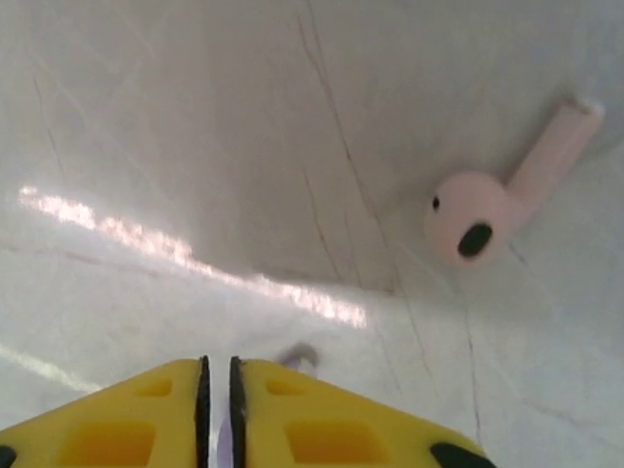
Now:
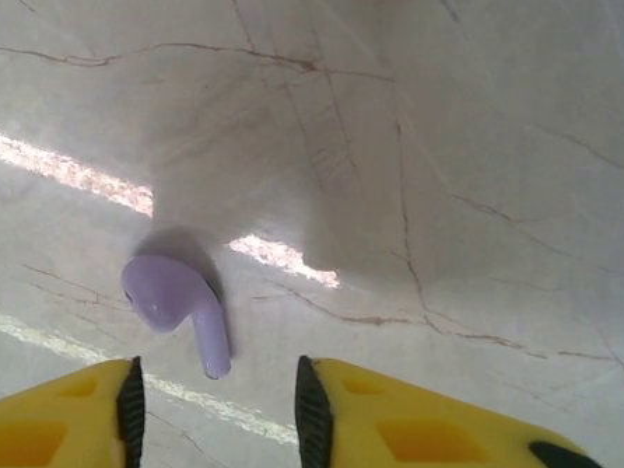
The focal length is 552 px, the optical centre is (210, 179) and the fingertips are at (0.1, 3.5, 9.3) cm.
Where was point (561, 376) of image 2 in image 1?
out of view
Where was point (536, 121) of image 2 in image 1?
[598, 344]
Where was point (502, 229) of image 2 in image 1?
[570, 430]
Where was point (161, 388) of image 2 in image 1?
out of view
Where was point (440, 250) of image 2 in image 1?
[510, 444]
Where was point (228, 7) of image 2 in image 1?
[317, 245]
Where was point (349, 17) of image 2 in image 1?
[426, 257]
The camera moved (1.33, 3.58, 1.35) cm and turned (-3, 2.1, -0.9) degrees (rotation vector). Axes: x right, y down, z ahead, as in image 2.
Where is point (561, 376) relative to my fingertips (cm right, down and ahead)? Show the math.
In image 1: out of view, so can't triangulate
Depth by eye ≈ 10.9 cm
Right of the camera = (x − centre x) × depth ÷ focal length = (561 − 210) × 10.9 ÷ 552 = 6.9 cm
Down from the camera = (y − centre y) × depth ÷ focal length = (376 − 179) × 10.9 ÷ 552 = 3.9 cm
Offset = (right, down, depth) − fingertips = (6.9, 3.9, 10.9) − (0.1, 3.5, 9.3) = (6.8, 0.4, 1.6) cm
If I closed now, would that point be between the fingertips? no
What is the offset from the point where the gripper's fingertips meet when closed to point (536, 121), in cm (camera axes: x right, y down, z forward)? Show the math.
In image 1: (598, 344)
Lens distortion: small
Corrected for the turn = (598, 344) rotated by (3, -2.1, 0.9) degrees = (561, 315)
Parallax in y = 315 − 121 = 194 px
Pixels from centre = 315 − 179 = 136 px
Depth = (focal length × move down − pixels from centre × move ahead) ÷ parallax = (552 × 3.58 − 136 × 1.35) ÷ 194 = (1976.16 − 183.6) ÷ 194 = 1792.56 ÷ 194 = 9.2 cm
Right of the camera = (x − centre x) × depth ÷ focal length = (536 − 210) × 9.2 ÷ 552 = 5.4 cm
Down from the camera = (y − centre y) × depth ÷ focal length = (121 − 179) × 9.2 ÷ 552 = -1.0 cm
Offset = (right, down, depth) − fingertips = (5.4, -1.0, 9.2) − (0.1, 3.5, 9.3) = (5.3, -4.5, -0.1) cm
If I closed now, would that point be between the fingertips? no
